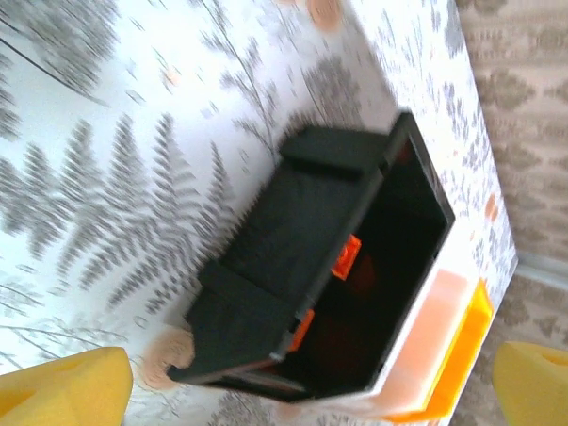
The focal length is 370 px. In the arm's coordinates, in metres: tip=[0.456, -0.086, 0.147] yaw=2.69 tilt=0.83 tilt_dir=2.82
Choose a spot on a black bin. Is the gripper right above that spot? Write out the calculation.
Black bin: at (273, 244)
Going straight down, the gripper lands at: (114, 237)
Error right in the picture ≈ 0.070 m
Error up in the picture ≈ -0.016 m
Picture right, in the arm's axes = (cos(yaw), sin(yaw)) = (cos(2.69), sin(2.69)) = (-0.900, 0.436)
Picture up, in the arm's axes = (-sin(yaw), cos(yaw)) = (-0.436, -0.900)
Move = error right × picture right + error up × picture up = 0.070 × (-0.900, 0.436) + (-0.016) × (-0.436, -0.900) = (-0.056, 0.045) m
Target = tip + move = (0.456, -0.086) + (-0.056, 0.045) = (0.400, -0.041) m
Length of the move = √((-0.056)² + 0.045²) = 0.072 m
Lined up (within 0.02 m)? 0.072 ≥ 0.02, so no
